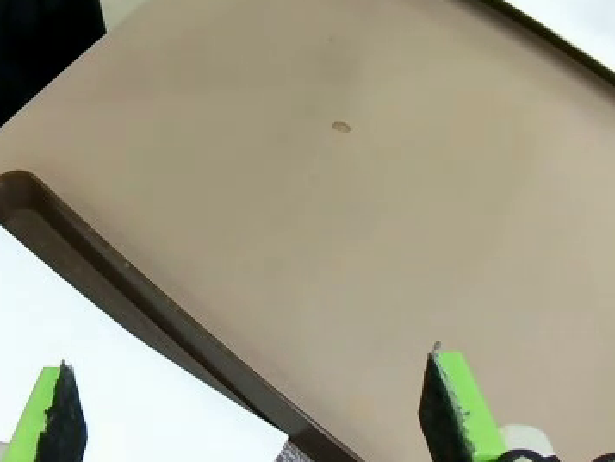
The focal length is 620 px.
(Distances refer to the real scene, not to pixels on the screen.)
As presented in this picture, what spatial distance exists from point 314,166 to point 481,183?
14.6 centimetres

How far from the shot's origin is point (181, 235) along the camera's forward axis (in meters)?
0.49

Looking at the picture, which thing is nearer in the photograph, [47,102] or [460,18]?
[47,102]

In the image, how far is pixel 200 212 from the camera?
1.630 feet

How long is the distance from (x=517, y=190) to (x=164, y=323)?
317 millimetres

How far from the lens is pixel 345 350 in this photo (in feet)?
1.52

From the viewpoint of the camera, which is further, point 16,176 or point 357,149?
point 357,149

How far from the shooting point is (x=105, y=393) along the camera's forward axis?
16.88 inches

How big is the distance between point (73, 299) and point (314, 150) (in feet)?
0.77

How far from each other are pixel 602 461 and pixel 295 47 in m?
0.52

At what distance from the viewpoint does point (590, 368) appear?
1.544 ft

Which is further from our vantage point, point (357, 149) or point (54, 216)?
point (357, 149)

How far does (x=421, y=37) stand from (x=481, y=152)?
0.444ft

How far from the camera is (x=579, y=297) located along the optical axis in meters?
0.49

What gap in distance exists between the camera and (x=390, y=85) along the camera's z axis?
22.02 inches

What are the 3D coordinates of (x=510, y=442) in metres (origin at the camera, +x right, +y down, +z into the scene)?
(0.040, 0.041, 0.113)

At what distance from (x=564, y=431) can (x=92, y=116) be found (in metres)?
0.48

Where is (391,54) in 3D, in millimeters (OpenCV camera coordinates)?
(83, -166, 573)

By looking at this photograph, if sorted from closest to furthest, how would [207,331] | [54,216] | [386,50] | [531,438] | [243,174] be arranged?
[531,438], [207,331], [54,216], [243,174], [386,50]

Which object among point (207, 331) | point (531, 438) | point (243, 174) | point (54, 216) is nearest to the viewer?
point (531, 438)

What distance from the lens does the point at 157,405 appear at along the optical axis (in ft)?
1.41

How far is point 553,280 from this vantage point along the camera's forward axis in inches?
19.60

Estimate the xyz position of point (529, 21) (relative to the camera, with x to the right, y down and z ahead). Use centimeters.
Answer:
(23.1, -20.7, 58.3)
